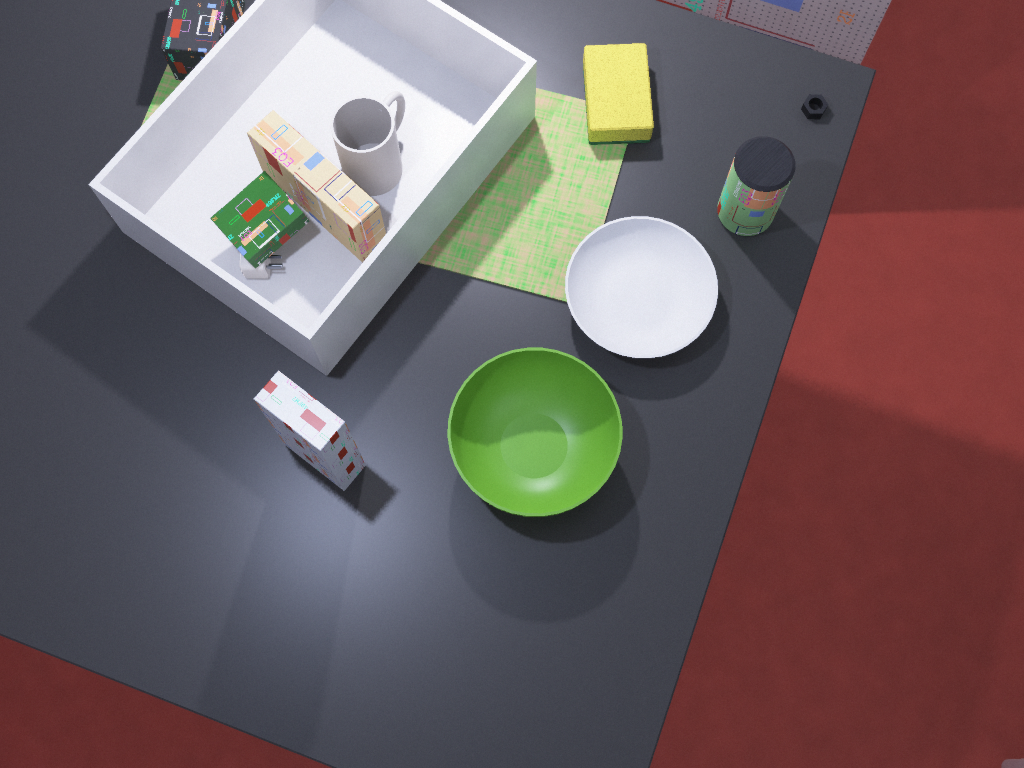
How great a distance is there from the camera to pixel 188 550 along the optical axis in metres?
1.311

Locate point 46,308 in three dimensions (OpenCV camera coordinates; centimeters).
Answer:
(-52.8, -8.6, 139.5)

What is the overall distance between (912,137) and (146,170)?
5.505 feet

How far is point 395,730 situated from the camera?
1.255m

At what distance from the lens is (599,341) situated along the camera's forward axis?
1.347m

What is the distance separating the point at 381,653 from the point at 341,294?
37.5 cm

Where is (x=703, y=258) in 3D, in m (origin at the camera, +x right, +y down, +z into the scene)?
(0.215, -0.141, 1.379)

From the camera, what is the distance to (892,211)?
96.21 inches

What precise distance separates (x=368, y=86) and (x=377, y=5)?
95 millimetres

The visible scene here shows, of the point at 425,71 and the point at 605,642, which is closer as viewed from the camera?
the point at 605,642

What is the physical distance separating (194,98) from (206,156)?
9.2 cm

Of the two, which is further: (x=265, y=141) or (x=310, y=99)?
(x=310, y=99)

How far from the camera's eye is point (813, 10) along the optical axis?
6.053 ft

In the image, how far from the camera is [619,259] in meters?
1.404

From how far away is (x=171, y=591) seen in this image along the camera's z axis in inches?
51.10

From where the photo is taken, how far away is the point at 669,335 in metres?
1.370

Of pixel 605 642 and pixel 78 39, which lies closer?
pixel 605 642
